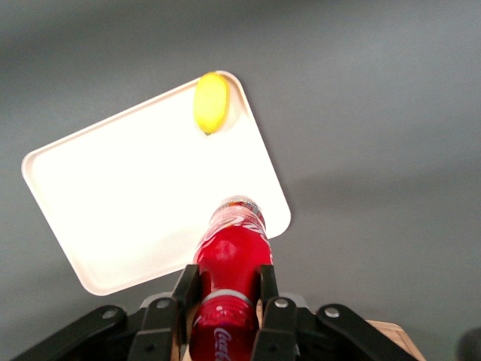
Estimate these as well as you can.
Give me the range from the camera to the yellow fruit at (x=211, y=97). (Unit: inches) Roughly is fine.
15 in or so.
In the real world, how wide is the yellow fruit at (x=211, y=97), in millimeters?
Something like 45 mm.
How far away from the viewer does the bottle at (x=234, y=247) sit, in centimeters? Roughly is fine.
I'd say 15 cm.
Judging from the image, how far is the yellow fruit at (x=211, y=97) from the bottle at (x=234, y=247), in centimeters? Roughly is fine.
It's about 27 cm.
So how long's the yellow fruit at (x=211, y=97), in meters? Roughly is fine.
Maybe 0.08 m.
